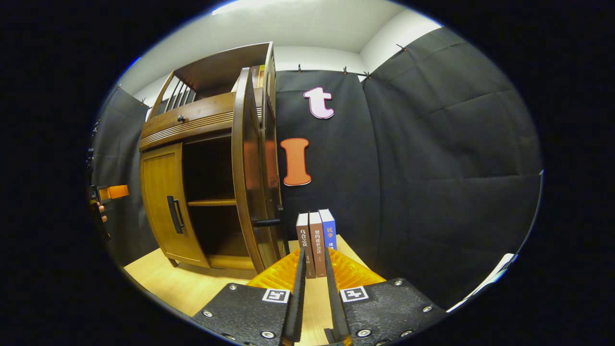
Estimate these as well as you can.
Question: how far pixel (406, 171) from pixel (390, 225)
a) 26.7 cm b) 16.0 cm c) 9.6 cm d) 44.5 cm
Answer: d) 44.5 cm

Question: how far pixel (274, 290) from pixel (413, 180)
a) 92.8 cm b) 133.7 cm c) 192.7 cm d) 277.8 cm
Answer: a) 92.8 cm

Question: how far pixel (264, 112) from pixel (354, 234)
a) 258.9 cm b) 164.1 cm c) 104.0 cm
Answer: c) 104.0 cm

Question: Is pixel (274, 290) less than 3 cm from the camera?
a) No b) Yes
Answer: a) No

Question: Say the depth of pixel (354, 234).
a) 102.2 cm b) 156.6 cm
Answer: a) 102.2 cm

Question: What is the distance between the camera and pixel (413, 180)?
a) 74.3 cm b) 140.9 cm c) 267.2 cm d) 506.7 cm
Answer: a) 74.3 cm

